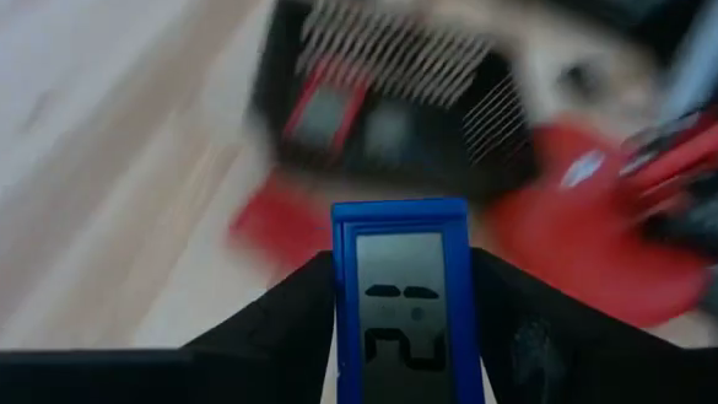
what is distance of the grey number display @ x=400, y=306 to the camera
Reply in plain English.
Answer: 8.9 cm.
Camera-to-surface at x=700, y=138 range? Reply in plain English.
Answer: It's roughly 19.6 cm from the lens.
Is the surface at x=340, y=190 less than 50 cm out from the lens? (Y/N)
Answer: Y.
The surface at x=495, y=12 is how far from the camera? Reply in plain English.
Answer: 35.2 cm, roughly.
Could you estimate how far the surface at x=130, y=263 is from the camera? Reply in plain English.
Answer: It's about 17.9 cm away.
